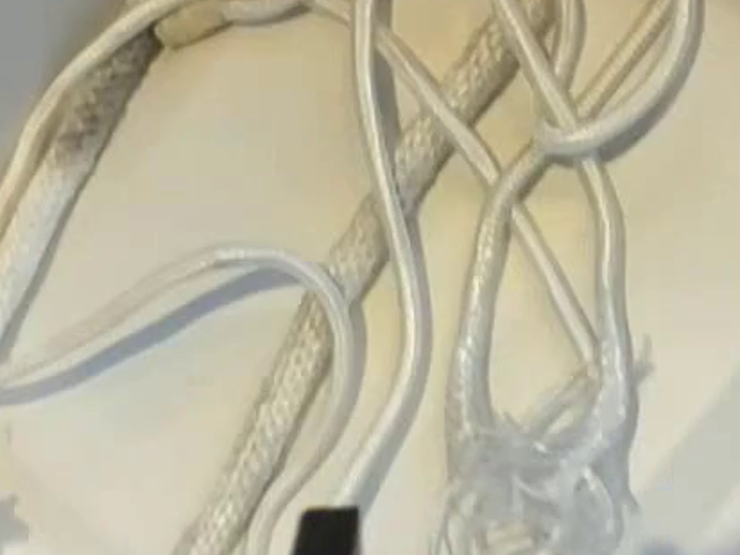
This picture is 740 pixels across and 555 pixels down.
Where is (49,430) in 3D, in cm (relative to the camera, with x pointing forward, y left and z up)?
(42.0, 10.0, -4.9)

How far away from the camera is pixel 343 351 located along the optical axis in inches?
15.34

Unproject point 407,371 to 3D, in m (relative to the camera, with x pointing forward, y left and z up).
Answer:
(0.384, -0.011, -0.028)

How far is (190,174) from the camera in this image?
1.377 ft

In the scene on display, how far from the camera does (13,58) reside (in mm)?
416

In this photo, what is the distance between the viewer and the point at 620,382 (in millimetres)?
366

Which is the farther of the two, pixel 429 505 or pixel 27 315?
pixel 27 315

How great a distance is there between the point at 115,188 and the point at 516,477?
6.23 inches

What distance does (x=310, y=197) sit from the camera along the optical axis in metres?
0.405

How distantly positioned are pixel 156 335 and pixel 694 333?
164 millimetres

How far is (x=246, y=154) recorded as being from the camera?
1.360 ft

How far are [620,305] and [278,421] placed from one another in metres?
0.107

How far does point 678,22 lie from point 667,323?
0.085 meters

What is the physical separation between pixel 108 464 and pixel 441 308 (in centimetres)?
11.6

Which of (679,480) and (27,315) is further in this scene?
(27,315)

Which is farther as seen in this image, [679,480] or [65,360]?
[65,360]

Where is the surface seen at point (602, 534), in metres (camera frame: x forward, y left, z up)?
(0.361, -0.066, -0.072)

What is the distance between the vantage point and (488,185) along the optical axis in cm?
38.5

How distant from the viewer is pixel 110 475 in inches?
16.16

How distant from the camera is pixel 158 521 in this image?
0.403 meters

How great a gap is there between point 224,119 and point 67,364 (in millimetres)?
91
